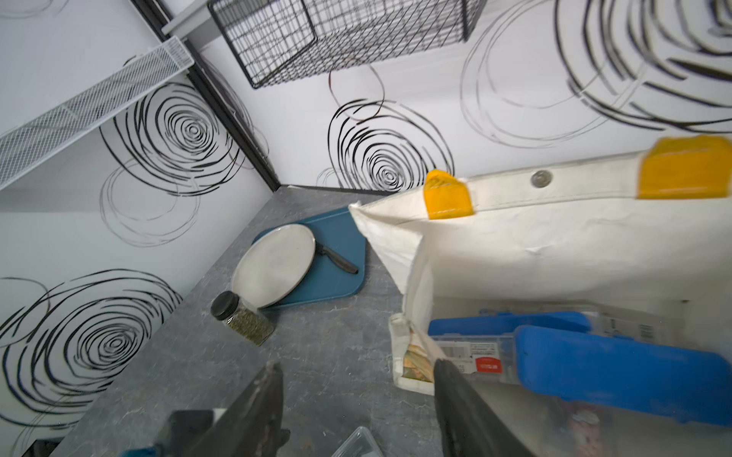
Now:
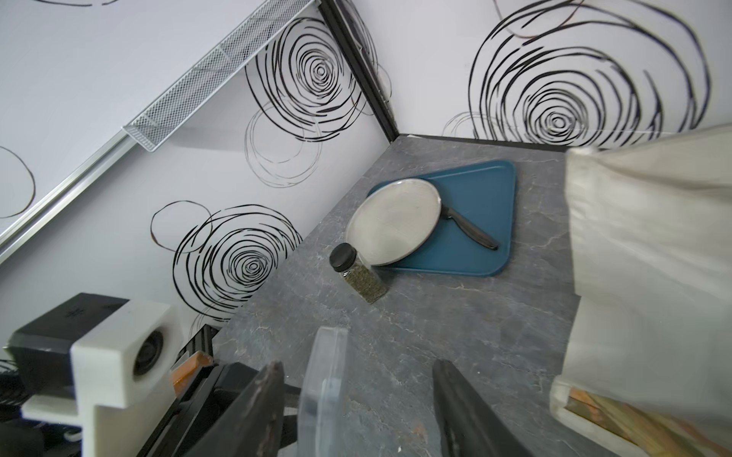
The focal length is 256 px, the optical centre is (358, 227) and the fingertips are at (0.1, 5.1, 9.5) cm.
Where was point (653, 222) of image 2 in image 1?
[389, 242]
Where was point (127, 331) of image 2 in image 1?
out of view
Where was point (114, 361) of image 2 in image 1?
out of view
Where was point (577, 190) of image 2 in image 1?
[361, 227]
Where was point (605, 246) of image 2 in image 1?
[386, 257]
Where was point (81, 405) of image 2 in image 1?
out of view
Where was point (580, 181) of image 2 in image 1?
[359, 222]
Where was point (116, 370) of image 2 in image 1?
out of view
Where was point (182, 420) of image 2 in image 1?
out of view
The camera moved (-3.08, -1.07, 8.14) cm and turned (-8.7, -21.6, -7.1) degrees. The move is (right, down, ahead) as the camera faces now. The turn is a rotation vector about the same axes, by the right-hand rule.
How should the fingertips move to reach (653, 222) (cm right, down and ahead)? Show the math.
Match in image 1: (389, 242)
Lens distortion: small
Corrected for the turn = (389, 242) rotated by (8.7, 21.6, 7.1) degrees = (497, 213)
Parallax in x = 497 − 653 = -156 px
Pixels from centre = 497 − 358 = 139 px
Depth = (focal length × move right − pixels from centre × move ahead) ÷ parallax = (256 × (-3.08) − 139 × 8.14) ÷ (-156) = (-788.48 − 1131.46) ÷ (-156) = -1919.94 ÷ (-156) = 12.3 cm
Right of the camera = (x − centre x) × depth ÷ focal length = (653 − 358) × 12.3 ÷ 256 = 14.2 cm
Down from the camera = (y − centre y) × depth ÷ focal length = (222 − 227) × 12.3 ÷ 256 = -0.2 cm
From the fingertips = (right, down, depth) − fingertips = (14.2, -0.2, 12.3) − (0.1, 5.1, 9.5) = (14.1, -5.3, 2.8) cm
Between the fingers? no
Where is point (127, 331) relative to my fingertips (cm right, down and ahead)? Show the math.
Match in image 1: out of view, so can't triangulate
Depth by eye ≈ 10.5 cm
Right of the camera ≈ -9.5 cm
Down from the camera ≈ 4.0 cm
From the fingertips = (right, down, depth) − fingertips = (-9.5, 4.0, 10.5) − (0.1, 5.1, 9.5) = (-9.6, -1.1, 1.0) cm
Between the fingers? no
